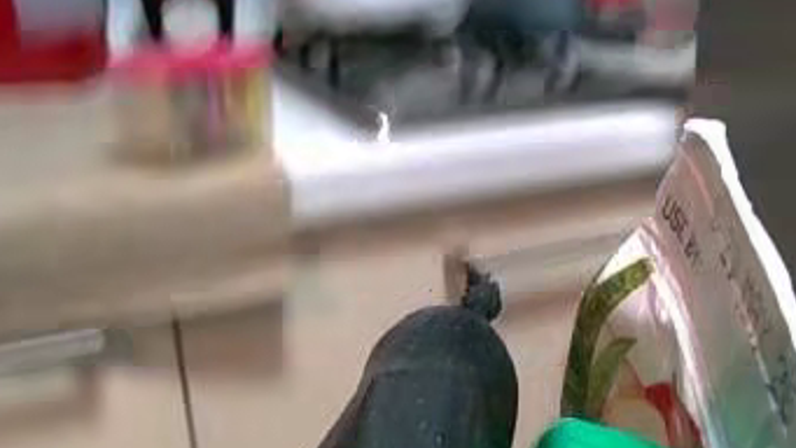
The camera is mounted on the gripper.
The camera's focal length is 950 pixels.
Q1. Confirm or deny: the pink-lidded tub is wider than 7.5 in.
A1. No

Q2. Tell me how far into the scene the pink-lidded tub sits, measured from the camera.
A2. Roughly 22.4 in

